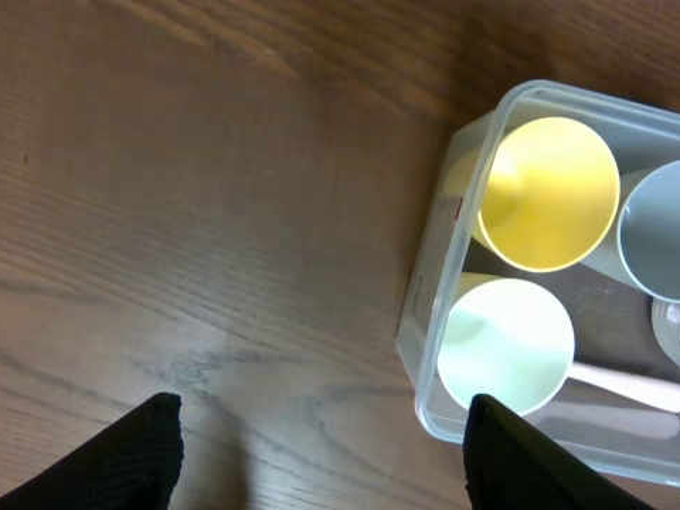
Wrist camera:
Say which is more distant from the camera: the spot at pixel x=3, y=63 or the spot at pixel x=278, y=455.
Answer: The spot at pixel x=278, y=455.
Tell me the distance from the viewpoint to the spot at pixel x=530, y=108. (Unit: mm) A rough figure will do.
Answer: 230 mm.
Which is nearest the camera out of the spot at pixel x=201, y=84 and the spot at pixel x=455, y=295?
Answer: The spot at pixel x=455, y=295.
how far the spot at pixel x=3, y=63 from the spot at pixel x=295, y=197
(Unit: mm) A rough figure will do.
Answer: 201 mm.
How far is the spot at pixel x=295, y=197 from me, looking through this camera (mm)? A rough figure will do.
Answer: 310 mm.
